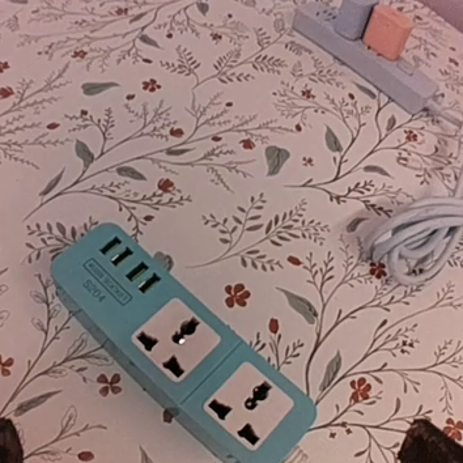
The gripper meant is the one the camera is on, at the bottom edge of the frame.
1. Under 170 millimeters from my fingertips to the teal power strip at <182, 348>?
yes
